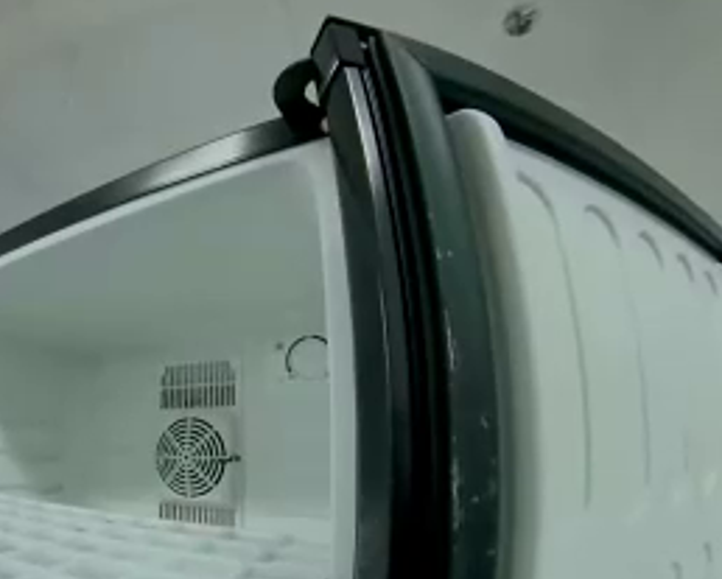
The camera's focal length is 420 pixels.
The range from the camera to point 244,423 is 14.6 inches.
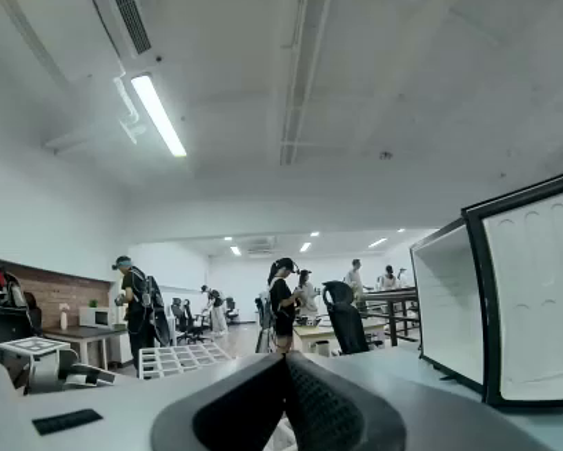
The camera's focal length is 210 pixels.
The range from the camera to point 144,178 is 124.4 inches.
